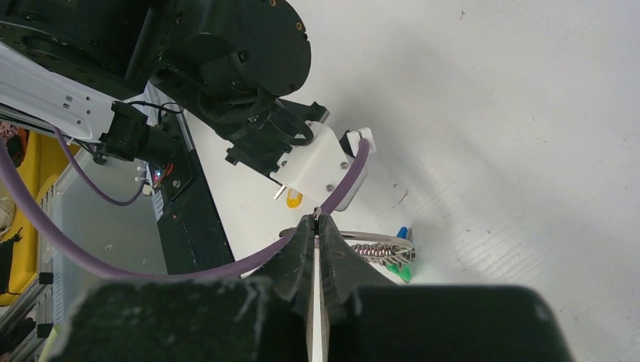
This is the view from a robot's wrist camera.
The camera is 0.320m above the tabletop.
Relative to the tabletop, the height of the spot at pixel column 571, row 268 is 0.000m.
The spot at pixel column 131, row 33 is 0.252m above the tabletop.
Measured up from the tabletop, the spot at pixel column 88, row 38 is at 0.270m.
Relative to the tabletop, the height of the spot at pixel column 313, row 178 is 0.138m.
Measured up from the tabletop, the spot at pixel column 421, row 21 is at 0.000m.
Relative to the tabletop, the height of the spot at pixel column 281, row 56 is 0.199m.
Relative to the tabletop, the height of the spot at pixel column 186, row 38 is 0.241m.
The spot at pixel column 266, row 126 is 0.151m above the tabletop.
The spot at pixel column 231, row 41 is 0.230m above the tabletop.
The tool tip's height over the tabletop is 0.197m.
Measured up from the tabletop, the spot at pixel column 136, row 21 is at 0.252m.
